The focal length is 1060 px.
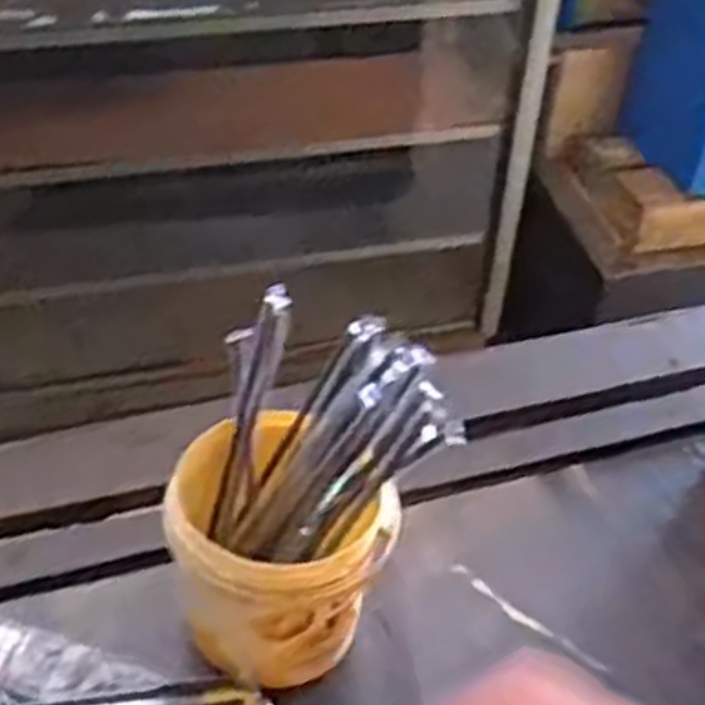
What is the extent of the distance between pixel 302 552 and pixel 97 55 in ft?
5.598

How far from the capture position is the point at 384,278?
6.678 ft

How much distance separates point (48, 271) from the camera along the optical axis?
7.084ft

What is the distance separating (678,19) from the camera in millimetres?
1827

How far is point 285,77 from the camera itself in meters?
2.216

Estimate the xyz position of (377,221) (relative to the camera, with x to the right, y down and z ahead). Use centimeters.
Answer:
(5.3, -28.8, 235.8)

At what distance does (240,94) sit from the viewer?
2212mm

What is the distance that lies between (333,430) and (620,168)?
1460mm

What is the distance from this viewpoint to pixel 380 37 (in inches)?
85.75

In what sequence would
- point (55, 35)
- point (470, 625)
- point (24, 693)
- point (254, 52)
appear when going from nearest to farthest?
point (24, 693) < point (470, 625) < point (55, 35) < point (254, 52)

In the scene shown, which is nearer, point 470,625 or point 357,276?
point 470,625

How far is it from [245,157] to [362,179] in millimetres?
261

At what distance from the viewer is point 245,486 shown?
63.3 centimetres

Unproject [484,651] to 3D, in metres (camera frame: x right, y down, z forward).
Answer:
(0.083, 0.189, 0.676)

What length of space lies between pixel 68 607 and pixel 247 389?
195mm

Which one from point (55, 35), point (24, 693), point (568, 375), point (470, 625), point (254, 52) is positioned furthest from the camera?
point (254, 52)

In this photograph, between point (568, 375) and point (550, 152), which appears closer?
point (568, 375)

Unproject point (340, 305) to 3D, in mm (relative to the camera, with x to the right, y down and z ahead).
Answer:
(-24, -89, 2037)

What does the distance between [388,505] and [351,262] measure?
143.7 centimetres

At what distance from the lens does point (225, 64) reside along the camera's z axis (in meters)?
2.178

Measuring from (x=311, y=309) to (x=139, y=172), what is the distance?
1.707 ft

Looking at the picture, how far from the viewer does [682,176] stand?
1.923m

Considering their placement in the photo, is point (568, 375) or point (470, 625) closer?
point (470, 625)
